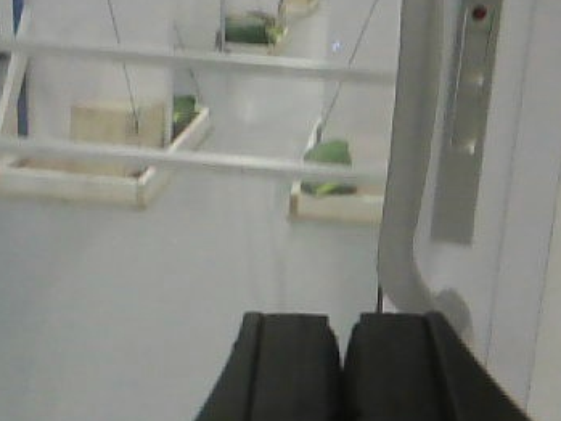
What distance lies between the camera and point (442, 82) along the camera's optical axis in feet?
1.50

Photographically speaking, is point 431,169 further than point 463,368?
Yes

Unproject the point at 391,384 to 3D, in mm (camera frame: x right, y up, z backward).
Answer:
(13, -21, -97)

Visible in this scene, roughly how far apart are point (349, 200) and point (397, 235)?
48mm

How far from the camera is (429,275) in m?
0.49

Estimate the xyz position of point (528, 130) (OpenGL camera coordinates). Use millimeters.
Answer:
(152, 49, -479)

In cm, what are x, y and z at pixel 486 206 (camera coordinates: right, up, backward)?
(12.7, 0.2, -48.6)

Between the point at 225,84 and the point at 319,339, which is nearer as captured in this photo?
the point at 319,339

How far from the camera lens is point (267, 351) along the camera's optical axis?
0.338 ft

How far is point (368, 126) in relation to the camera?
0.49 meters

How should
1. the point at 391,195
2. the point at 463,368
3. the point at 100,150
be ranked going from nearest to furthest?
the point at 463,368
the point at 391,195
the point at 100,150

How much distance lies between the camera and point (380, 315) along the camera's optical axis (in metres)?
0.11

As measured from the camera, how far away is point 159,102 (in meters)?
0.51

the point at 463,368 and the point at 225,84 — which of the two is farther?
the point at 225,84

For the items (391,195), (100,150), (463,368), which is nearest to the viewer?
(463,368)

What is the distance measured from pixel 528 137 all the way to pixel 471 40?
7.2 cm

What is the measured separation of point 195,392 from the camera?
1.890ft

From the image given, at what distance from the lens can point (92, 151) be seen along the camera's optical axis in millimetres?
530

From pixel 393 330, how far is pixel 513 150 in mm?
398

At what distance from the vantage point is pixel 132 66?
1.683ft

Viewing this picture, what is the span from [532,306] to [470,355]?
1.412ft

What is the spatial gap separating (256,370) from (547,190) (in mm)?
426

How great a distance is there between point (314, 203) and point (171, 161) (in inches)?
3.82
